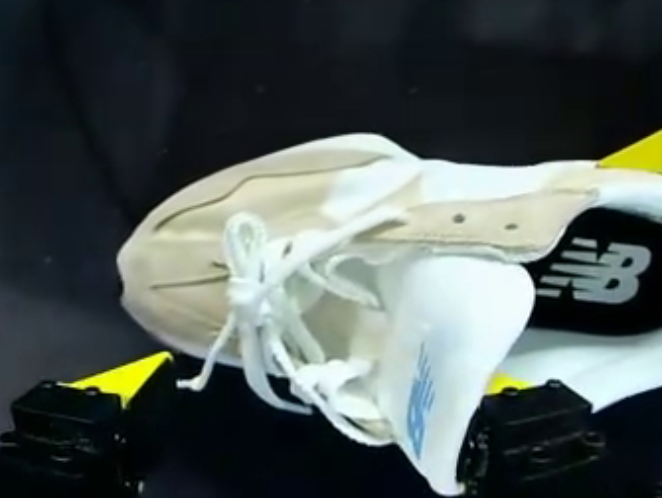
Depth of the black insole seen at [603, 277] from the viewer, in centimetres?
The depth is 16.2 centimetres.
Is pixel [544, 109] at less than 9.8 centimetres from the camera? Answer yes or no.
No.
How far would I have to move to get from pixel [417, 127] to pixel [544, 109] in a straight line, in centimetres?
Somewhere around 6.9 centimetres.
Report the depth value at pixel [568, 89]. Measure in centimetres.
Roughly 18.2 centimetres from the viewpoint.
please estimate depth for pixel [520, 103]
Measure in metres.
Estimated at 0.190 metres.
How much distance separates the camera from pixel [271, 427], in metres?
It's roughly 0.253 metres from the lens.
